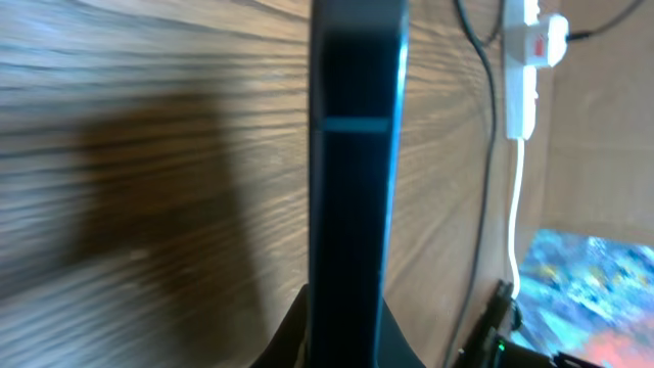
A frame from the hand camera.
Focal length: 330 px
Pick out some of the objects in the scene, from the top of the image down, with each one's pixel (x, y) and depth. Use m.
1. black cable: [496, 30], 0.369 m
2. white power strip: [530, 44], 0.374 m
3. blue patterned fabric: [592, 297], 0.832 m

